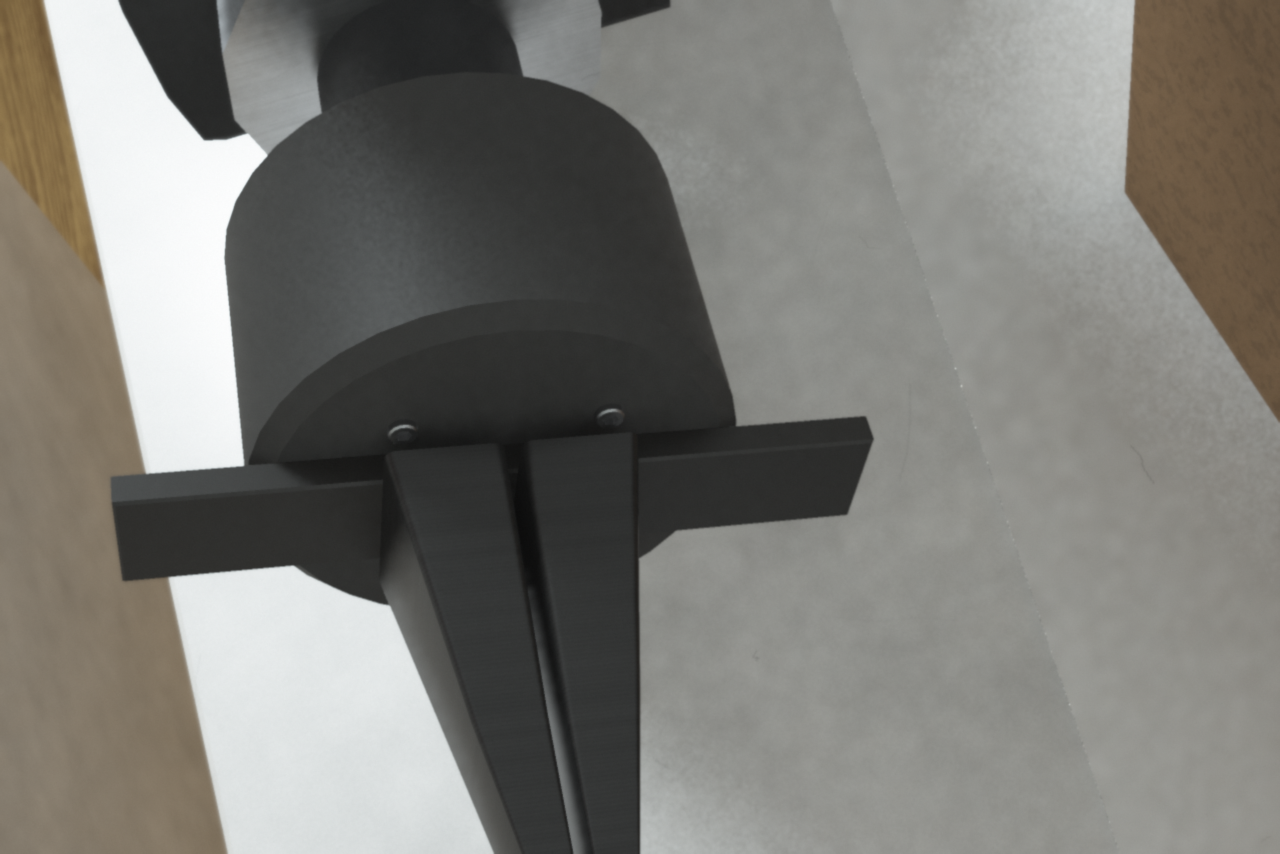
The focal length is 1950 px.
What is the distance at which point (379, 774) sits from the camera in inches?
18.29

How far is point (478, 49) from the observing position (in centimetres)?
37.1

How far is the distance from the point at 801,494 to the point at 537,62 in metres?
0.12

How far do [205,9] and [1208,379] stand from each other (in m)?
0.25

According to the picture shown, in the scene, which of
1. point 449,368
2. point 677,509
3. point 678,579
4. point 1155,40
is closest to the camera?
point 449,368

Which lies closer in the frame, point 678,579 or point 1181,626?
point 1181,626

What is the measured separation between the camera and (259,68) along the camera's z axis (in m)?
0.39

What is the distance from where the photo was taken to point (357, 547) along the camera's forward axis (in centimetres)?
32.5

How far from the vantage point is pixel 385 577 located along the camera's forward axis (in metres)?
0.33

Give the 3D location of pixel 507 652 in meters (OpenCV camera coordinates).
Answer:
(-0.020, 0.034, 0.294)

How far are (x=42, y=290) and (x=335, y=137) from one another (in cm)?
89.1

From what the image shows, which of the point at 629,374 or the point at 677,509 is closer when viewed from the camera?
the point at 629,374

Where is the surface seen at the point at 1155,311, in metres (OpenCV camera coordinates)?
(0.128, -0.029, 0.483)

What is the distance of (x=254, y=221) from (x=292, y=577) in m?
0.18

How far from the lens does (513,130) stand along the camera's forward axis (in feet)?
1.06

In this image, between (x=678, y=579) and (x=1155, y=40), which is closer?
(x=1155, y=40)

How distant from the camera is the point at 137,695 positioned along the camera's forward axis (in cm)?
105.2

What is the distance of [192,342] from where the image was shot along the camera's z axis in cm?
53.5

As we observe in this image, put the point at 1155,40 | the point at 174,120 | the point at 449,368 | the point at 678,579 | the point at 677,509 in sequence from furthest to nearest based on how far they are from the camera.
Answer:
the point at 174,120 > the point at 678,579 > the point at 1155,40 > the point at 677,509 > the point at 449,368

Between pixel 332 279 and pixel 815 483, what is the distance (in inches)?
3.56

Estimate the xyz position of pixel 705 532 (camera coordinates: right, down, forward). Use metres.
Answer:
(0.016, 0.026, 0.479)

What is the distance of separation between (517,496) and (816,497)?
0.06 m

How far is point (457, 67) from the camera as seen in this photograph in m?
0.36
